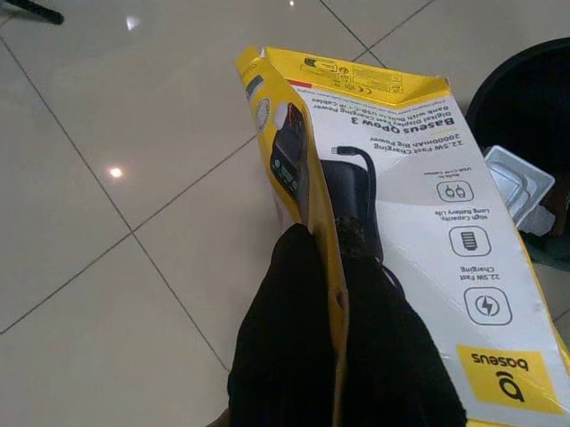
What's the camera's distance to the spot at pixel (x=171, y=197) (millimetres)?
Approximately 681 mm.
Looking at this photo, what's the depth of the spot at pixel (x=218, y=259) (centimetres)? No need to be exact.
Roughly 64 cm from the viewpoint.
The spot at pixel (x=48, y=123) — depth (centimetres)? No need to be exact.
Roughly 77 cm from the viewpoint.
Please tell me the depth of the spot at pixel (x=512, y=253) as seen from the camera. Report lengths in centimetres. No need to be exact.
It's roughly 12 cm from the lens.
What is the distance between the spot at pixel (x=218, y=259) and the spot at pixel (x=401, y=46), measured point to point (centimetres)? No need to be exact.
~53 cm
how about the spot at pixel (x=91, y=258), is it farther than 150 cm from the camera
no
